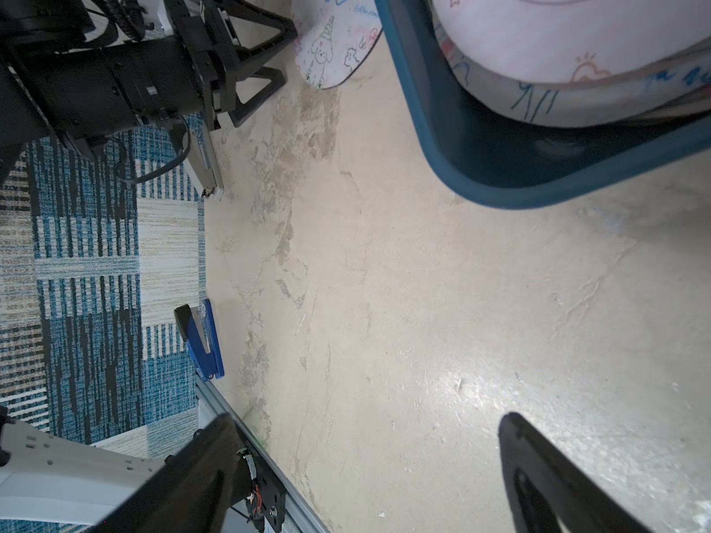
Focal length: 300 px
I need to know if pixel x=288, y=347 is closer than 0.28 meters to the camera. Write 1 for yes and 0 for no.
0
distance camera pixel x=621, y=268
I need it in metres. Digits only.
0.148
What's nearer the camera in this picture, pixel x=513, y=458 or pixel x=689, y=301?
pixel x=513, y=458
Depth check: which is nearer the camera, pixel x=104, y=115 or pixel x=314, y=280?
pixel x=104, y=115
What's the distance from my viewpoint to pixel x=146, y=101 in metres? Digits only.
0.262
